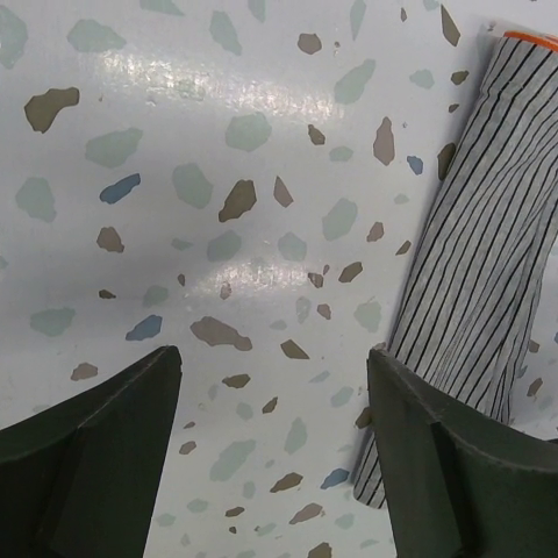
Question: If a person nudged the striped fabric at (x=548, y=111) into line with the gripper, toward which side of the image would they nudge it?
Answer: left

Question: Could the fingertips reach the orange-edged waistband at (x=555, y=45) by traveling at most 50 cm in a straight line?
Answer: yes

